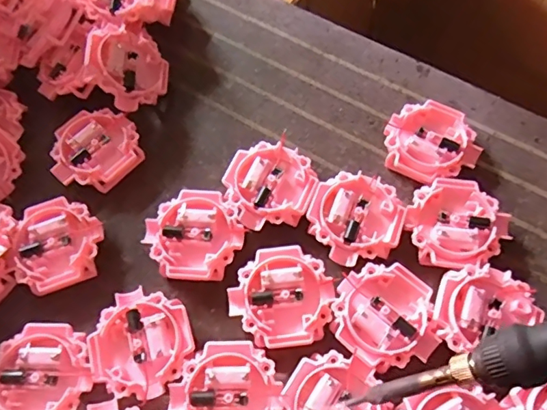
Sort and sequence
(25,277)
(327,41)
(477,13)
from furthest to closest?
(477,13) → (327,41) → (25,277)

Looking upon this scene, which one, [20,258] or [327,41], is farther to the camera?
[327,41]

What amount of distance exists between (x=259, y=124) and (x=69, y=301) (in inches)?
6.24

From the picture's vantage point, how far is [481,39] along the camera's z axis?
2.559ft

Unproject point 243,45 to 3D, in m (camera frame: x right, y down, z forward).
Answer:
(-0.022, -0.114, 0.347)

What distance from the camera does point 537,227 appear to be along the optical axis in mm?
281

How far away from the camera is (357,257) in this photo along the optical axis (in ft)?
0.878

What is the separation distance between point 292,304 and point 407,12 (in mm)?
706

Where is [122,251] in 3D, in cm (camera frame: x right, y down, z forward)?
(-8.9, 2.7, 28.7)

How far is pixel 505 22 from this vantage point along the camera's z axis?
2.382ft

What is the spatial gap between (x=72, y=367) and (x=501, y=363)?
0.657ft

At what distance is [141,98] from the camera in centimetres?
31.1

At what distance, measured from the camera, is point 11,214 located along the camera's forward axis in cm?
28.5

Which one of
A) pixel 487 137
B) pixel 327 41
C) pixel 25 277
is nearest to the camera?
pixel 25 277

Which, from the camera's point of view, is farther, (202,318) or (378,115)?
(378,115)

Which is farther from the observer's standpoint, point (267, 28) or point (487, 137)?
point (267, 28)

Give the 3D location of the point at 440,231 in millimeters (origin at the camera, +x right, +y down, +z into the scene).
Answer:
(92, 15, 269)

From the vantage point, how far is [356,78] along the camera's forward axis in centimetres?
33.1

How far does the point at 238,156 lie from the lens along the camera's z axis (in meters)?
0.296

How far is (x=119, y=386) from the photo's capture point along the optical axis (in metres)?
0.243

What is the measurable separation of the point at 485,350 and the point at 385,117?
0.561ft

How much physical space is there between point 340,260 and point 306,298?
0.029 metres

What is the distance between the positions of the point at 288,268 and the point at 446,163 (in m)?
0.112
